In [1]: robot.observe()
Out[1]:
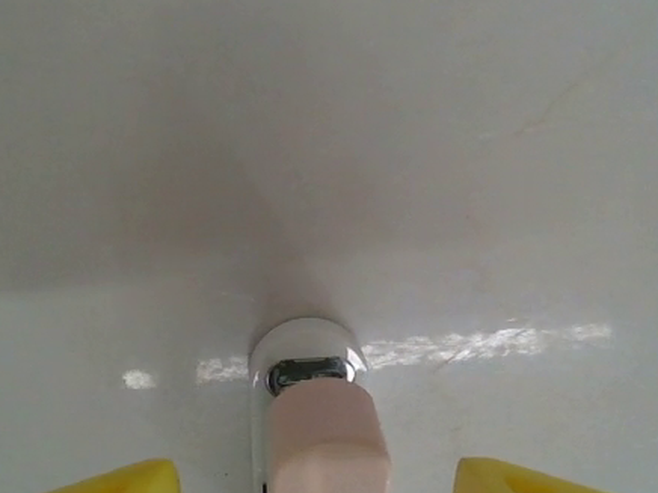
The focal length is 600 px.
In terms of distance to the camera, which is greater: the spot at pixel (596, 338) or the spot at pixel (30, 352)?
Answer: the spot at pixel (596, 338)
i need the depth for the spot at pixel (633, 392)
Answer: 156 mm
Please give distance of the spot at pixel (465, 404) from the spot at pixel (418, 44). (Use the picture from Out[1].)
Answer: 86 mm
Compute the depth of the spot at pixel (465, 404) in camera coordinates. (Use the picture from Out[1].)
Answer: 149 mm
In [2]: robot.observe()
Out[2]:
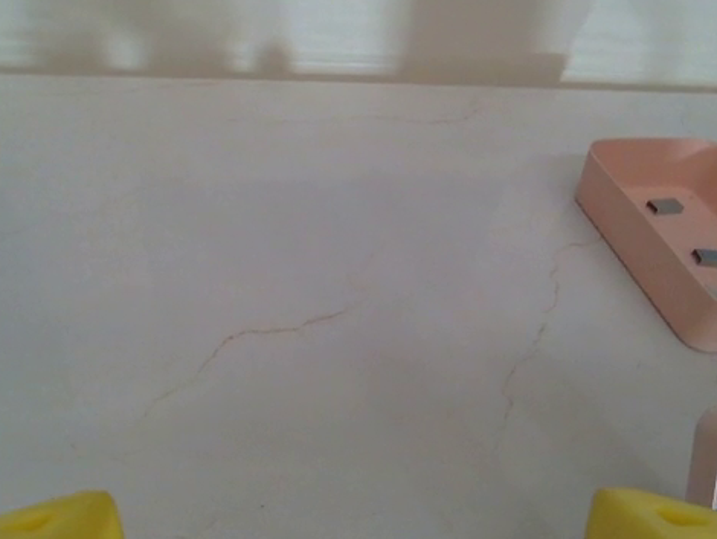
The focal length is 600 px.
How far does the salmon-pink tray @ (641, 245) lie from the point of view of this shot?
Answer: 406 mm
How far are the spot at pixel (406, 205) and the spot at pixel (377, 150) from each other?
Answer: 69 mm
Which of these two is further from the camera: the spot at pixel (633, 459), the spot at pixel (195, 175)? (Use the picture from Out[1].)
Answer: the spot at pixel (633, 459)
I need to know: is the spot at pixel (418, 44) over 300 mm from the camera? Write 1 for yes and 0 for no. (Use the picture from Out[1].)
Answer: 0
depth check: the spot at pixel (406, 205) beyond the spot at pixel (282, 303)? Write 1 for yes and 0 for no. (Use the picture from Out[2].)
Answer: 1
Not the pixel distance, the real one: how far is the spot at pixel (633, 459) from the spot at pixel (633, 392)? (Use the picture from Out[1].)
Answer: 21 mm
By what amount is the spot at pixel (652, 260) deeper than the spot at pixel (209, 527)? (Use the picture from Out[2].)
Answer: 144 mm
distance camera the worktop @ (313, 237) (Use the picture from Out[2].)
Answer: 400 mm
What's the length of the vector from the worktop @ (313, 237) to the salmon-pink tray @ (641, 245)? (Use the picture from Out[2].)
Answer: 220 mm
